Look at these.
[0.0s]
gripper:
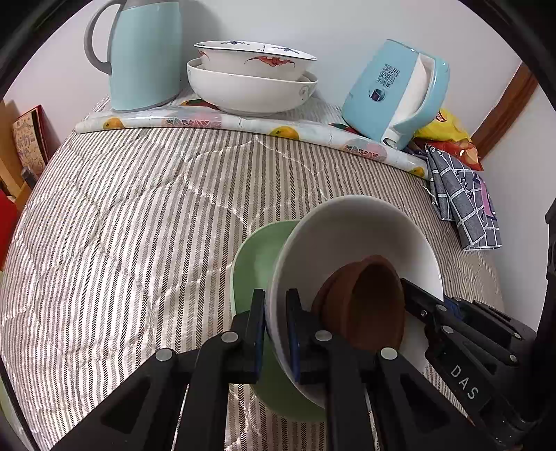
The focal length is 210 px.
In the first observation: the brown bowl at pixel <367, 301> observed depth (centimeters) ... 12.4
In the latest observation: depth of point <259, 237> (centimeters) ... 14.6
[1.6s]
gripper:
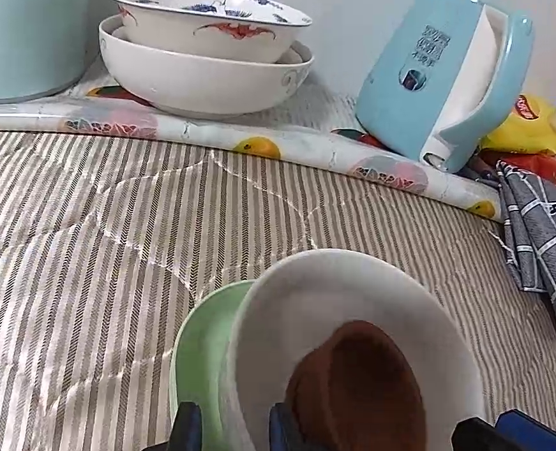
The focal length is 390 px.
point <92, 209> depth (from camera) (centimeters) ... 24.8
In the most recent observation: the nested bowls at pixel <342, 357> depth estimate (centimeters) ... 14.4
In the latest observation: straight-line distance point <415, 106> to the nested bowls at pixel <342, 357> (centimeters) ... 30.5
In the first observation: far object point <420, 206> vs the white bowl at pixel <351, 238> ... point <420, 206>
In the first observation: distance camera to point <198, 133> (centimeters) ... 23.8
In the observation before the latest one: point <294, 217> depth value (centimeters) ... 21.0
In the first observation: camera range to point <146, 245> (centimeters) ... 16.3
